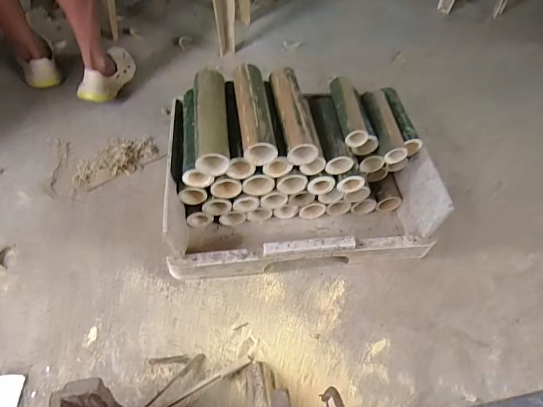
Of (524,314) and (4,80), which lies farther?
(4,80)

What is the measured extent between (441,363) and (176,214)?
0.634 metres

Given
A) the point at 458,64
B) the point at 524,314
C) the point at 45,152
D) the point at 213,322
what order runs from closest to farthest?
the point at 213,322 < the point at 524,314 < the point at 45,152 < the point at 458,64

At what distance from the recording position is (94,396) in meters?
0.594

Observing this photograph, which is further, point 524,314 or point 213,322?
point 524,314

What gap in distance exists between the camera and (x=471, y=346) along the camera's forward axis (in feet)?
2.817

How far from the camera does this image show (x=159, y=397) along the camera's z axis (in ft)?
2.379

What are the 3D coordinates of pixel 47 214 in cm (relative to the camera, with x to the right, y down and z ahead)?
(-54.4, 2.6, 96.7)

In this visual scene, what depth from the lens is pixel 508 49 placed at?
1.639 meters

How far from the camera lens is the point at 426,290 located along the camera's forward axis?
93.3 centimetres

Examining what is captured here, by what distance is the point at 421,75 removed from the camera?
1.457 m

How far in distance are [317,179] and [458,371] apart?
49.5cm

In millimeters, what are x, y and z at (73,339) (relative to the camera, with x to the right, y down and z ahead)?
(-401, 276, 805)

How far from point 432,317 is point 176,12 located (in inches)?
54.44

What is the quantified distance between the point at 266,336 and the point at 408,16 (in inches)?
61.10

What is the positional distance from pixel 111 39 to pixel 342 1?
979mm

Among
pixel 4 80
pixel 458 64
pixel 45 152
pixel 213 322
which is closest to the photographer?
pixel 213 322

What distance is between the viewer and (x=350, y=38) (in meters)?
1.565

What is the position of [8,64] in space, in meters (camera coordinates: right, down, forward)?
(-0.821, -0.433, 1.243)

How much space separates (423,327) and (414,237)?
0.198 meters

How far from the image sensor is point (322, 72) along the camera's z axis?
1364mm

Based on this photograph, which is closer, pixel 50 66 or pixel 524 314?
pixel 524 314

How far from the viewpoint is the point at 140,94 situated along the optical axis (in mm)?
1215
